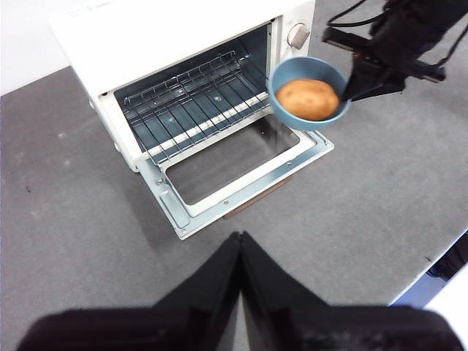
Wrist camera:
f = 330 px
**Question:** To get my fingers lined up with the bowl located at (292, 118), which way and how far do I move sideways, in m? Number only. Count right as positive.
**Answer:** 0.075

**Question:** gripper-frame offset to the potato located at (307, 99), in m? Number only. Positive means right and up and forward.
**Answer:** [0.098, 0.007, 0.387]

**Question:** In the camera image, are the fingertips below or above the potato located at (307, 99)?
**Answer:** below

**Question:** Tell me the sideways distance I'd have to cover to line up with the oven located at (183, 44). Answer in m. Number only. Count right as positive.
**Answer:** -0.076

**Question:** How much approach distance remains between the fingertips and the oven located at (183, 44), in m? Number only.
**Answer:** 0.379

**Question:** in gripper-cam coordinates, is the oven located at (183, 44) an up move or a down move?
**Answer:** up

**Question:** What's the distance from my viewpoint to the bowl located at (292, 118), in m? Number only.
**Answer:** 0.474

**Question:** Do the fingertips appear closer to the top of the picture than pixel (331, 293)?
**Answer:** yes

